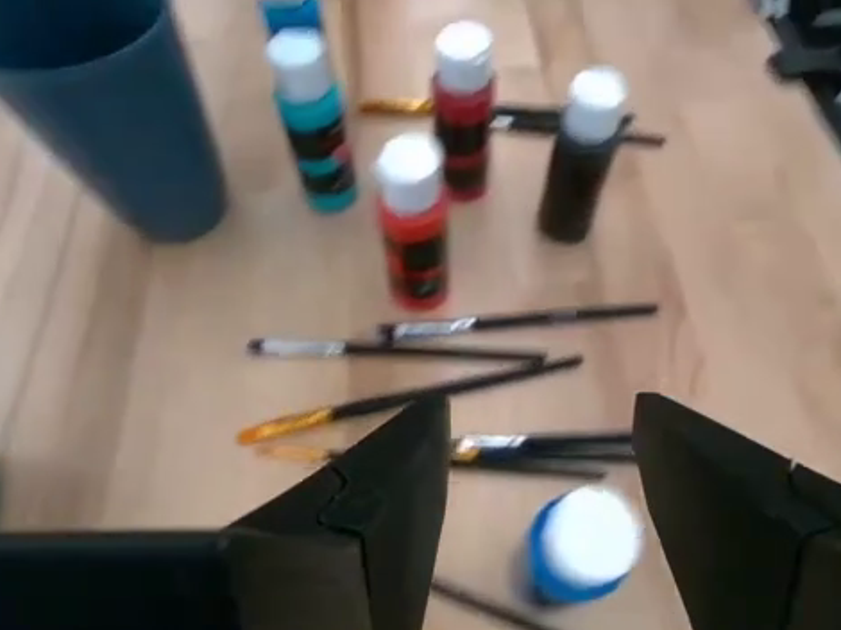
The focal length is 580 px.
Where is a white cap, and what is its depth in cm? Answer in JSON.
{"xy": [462, 45], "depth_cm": 27.5}
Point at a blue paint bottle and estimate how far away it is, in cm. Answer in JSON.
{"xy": [306, 95], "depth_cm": 27.6}
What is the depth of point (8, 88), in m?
0.219
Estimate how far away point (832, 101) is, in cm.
42.0
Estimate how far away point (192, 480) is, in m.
0.260
